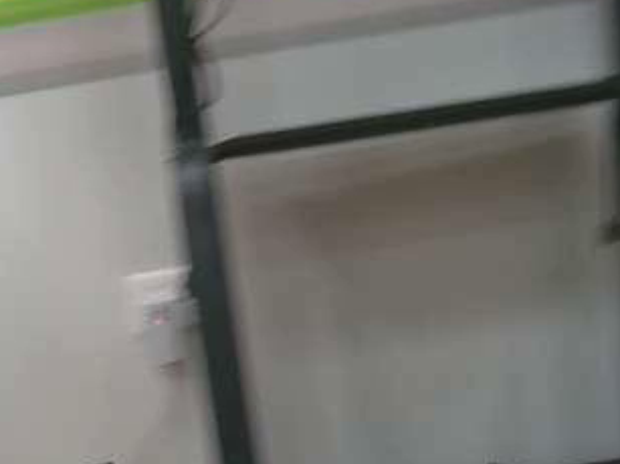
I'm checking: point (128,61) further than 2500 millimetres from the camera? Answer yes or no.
No
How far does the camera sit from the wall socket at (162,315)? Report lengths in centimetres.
About 102.8 centimetres
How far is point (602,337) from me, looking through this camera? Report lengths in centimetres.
About 108.6 centimetres
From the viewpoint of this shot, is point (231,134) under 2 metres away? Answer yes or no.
Yes
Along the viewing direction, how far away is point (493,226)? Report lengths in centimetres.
About 106.2 centimetres
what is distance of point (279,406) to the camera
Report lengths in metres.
About 1.073 metres
